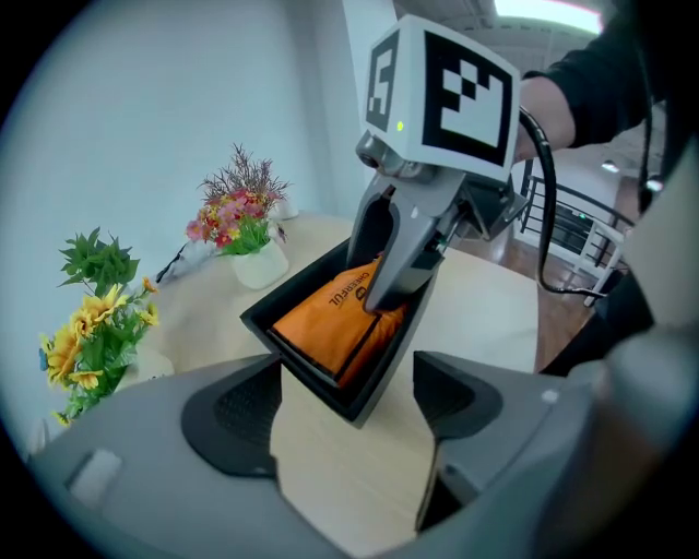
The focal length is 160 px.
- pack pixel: <327, 322>
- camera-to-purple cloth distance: purple cloth not found
